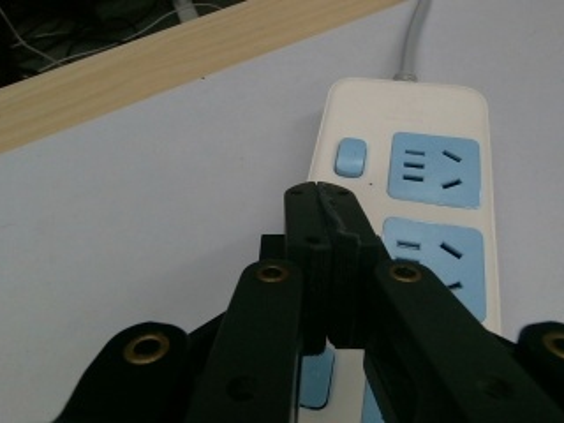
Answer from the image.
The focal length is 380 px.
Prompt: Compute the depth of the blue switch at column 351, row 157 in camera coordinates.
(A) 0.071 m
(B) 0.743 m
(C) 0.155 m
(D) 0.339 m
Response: C

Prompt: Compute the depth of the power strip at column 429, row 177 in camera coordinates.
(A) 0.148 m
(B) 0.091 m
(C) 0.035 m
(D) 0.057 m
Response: A

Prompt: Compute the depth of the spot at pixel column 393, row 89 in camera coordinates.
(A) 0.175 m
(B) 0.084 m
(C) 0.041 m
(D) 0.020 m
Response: A

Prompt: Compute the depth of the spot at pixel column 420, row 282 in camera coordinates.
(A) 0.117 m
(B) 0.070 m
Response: B

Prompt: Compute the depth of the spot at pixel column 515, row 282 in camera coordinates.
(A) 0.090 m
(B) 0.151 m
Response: B

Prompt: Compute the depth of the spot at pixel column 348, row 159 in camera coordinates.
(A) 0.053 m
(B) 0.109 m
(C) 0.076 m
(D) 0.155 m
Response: D

